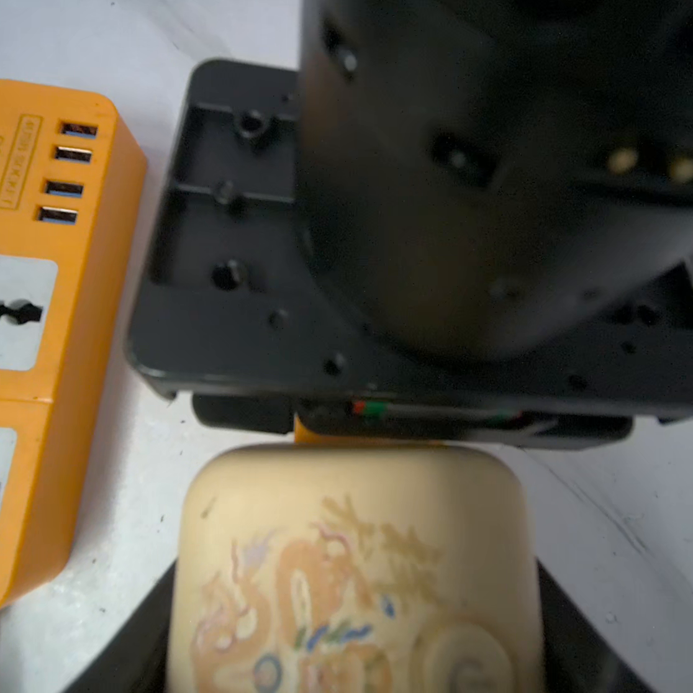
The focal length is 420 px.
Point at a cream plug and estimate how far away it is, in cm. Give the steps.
Position in the image: (355, 580)
Edges: (176, 568), (536, 568)
Size in pixels = 536 - 176 = 360 px
Physical size ≈ 5.5 cm
Distance = focal length × physical size / size in pixels = 420 × 5.5 / 360 = 6.4 cm
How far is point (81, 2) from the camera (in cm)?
19.3
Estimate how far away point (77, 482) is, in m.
0.144
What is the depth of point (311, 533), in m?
0.061
